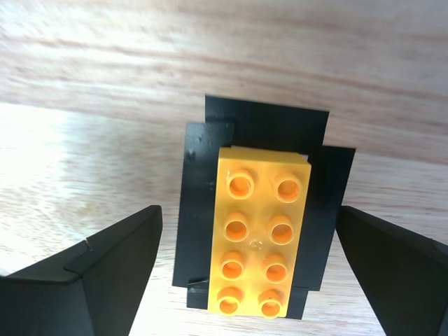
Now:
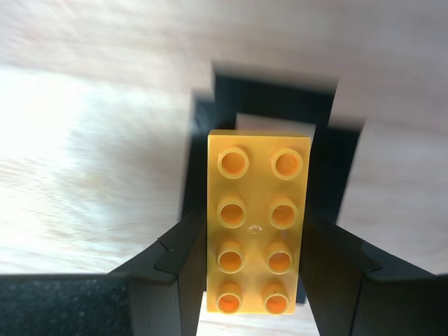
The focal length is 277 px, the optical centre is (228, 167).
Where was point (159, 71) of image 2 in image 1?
[155, 107]
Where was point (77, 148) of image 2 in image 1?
[77, 179]
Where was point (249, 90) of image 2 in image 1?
[242, 124]
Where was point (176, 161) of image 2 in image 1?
[173, 191]
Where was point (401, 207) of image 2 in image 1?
hidden
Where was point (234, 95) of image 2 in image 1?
[228, 129]
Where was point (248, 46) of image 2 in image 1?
[241, 83]
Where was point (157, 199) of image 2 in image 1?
hidden
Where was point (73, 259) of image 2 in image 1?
hidden
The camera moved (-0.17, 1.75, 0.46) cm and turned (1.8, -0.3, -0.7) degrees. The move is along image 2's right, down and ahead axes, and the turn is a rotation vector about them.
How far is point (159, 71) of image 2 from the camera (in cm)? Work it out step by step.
In image 1: (155, 107)
Lens distortion: small
Corrected for the turn = (155, 107) rotated by (-1.8, 0.3, 0.7) degrees = (158, 115)
Disparity in y = 115 - 71 = 44 px
Pixels from centre = 115 - 167 = -52 px
Depth = (focal length * move down - pixels from centre * move ahead) / disparity = (277 * 1.75 - (-52) * 0.46) / 44 = (484.75 - (-23.92)) / 44 = 508.67 / 44 = 11.6 cm
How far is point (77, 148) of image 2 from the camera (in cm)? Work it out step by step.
In image 1: (77, 179)
Lens distortion: small
Corrected for the turn = (77, 179) rotated by (-1.8, 0.3, 0.7) degrees = (78, 186)
Disparity in y = 186 - 148 = 38 px
Pixels from centre = 186 - 167 = 19 px
Depth = (focal length * move down - pixels from centre * move ahead) / disparity = (277 * 1.75 - 19 * 0.46) / 38 = (484.75 - 8.74) / 38 = 476.01 / 38 = 12.5 cm
